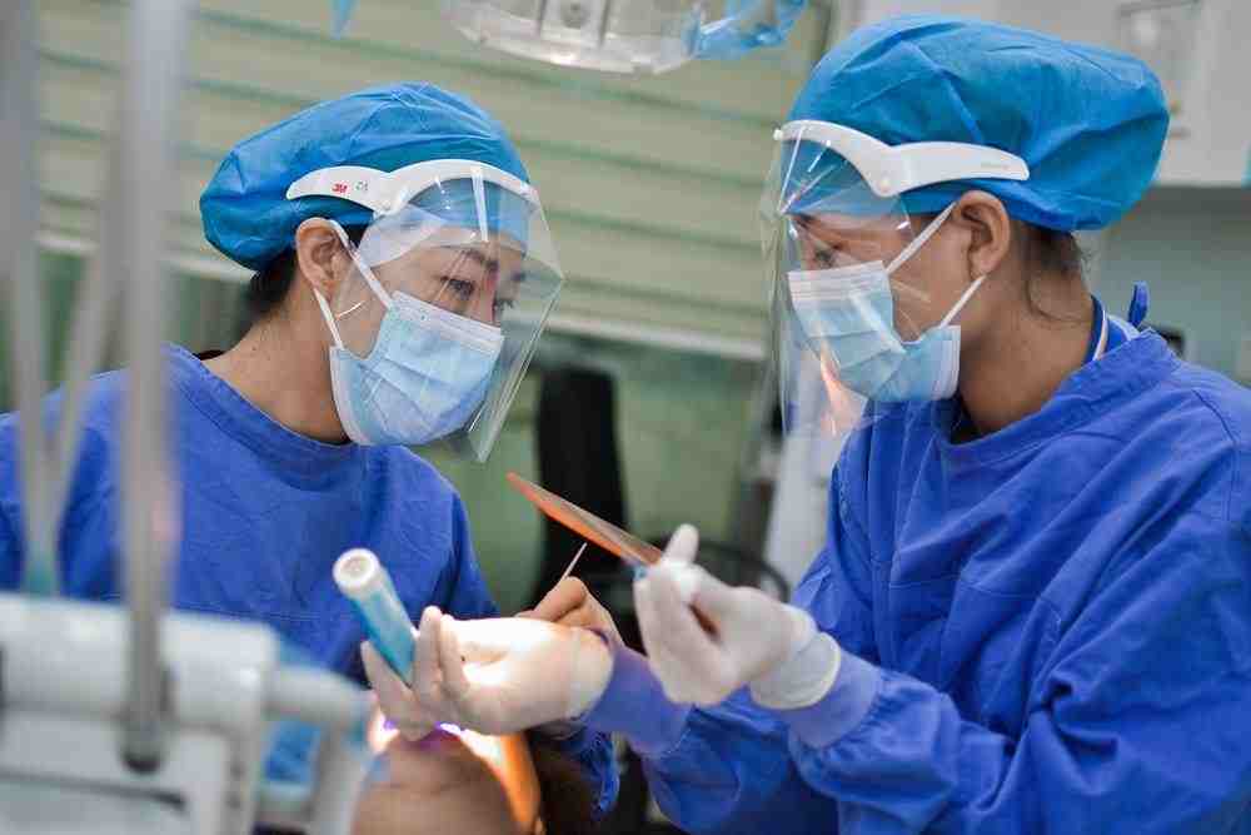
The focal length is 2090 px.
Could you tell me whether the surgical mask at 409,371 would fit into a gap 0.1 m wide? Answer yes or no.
no
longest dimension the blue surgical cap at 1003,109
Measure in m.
0.27 m
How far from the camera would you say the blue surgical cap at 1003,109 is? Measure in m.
1.58 m
